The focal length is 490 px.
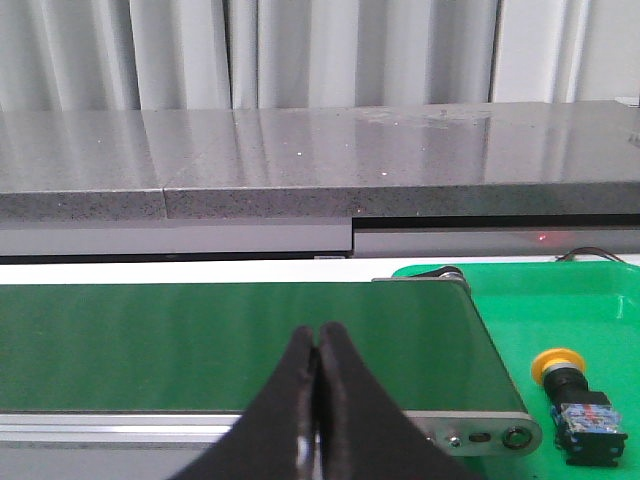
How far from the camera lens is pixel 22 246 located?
621mm

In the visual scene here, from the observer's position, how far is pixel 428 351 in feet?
1.06

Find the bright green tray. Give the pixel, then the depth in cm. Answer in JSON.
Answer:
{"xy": [580, 311], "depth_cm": 48.8}

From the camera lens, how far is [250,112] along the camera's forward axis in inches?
43.53

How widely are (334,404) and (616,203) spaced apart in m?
0.59

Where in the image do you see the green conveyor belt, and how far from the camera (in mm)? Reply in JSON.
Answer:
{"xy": [229, 344], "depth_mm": 338}

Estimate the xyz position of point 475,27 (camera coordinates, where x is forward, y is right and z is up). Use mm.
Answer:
(1084, 347, 439)

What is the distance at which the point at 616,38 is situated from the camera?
3.478ft

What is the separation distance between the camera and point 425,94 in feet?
3.71

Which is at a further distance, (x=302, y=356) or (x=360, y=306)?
(x=360, y=306)

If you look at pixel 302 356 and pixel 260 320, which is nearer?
pixel 302 356

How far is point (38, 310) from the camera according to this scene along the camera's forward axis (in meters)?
0.39

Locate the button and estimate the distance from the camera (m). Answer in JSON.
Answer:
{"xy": [573, 390], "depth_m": 0.342}

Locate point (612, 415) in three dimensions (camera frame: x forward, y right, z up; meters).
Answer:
(0.322, 0.192, -0.121)

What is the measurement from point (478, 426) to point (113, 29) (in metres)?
1.12

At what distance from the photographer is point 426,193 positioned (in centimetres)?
56.9

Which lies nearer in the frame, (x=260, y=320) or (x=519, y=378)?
(x=260, y=320)

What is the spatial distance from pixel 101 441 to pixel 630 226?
0.60 metres

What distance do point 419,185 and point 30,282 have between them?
47.0cm

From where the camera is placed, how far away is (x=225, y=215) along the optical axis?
589mm
